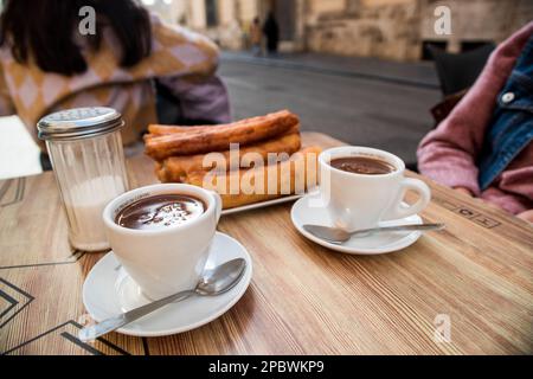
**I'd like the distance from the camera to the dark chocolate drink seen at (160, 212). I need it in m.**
0.398 m

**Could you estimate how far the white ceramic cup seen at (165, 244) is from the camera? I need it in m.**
0.357 m

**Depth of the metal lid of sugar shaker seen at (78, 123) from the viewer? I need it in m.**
0.447 m

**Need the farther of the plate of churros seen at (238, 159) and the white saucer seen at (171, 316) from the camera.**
the plate of churros

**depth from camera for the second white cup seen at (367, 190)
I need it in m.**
0.453 m

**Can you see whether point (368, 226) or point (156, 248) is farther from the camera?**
point (368, 226)

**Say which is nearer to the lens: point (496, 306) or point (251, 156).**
point (496, 306)

